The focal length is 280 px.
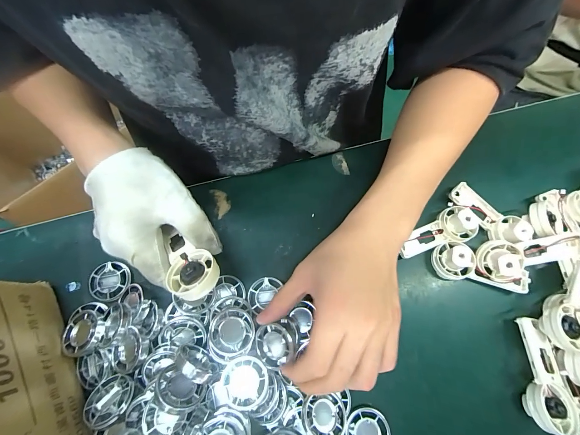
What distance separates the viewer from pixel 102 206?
221 mm

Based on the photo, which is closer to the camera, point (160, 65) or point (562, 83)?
point (160, 65)

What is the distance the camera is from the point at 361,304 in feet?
0.67

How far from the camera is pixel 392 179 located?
24.6cm

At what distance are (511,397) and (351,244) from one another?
222 mm

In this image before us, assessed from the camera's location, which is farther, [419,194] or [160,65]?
[419,194]

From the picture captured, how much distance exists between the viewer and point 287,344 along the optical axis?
0.23 meters

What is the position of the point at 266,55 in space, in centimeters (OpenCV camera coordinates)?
(-1.8, -12.1, 20.8)

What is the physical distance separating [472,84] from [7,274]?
1.661 feet

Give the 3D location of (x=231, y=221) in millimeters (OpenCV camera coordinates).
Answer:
(-64, 5, 307)

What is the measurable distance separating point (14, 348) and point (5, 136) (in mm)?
1201

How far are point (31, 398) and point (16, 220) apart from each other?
2.255ft

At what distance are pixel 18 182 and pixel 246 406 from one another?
1.06 meters

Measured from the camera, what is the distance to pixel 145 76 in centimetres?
19.7

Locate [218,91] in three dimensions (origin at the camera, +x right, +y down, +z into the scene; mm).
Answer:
(-52, -91, 203)

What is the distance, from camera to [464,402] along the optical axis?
0.26 metres

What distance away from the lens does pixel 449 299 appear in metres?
0.29

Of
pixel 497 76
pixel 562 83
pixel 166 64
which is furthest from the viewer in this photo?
pixel 562 83

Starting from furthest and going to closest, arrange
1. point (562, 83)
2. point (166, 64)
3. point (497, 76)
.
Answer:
1. point (562, 83)
2. point (497, 76)
3. point (166, 64)

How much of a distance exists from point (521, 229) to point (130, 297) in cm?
40.1

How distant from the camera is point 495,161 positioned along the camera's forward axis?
336 mm

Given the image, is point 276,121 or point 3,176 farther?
point 3,176

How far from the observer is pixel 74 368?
10.05 inches
